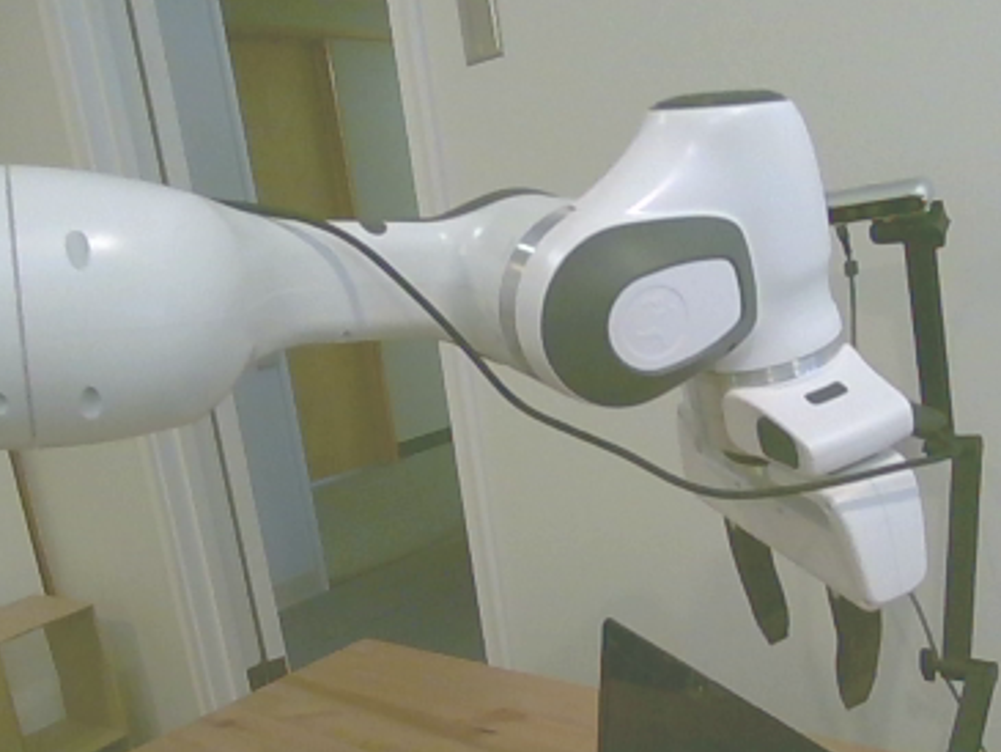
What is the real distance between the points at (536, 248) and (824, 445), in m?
0.164
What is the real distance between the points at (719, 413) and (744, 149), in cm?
13.3
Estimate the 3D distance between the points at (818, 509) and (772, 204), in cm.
15.6
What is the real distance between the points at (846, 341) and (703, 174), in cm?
12.6
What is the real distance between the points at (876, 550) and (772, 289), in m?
0.136
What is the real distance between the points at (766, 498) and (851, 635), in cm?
8.9
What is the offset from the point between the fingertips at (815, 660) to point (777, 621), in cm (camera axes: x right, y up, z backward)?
-1.7, 2.1, -3.0
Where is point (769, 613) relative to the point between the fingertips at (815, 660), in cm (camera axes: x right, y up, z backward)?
-2.3, 2.7, -2.5
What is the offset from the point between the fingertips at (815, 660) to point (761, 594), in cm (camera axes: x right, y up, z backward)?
-3.0, 4.0, -1.7
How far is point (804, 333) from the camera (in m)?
0.538
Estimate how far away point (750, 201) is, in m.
0.503
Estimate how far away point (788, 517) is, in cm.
59.2
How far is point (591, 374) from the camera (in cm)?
49.1
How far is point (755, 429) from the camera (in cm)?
54.8
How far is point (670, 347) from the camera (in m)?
0.492
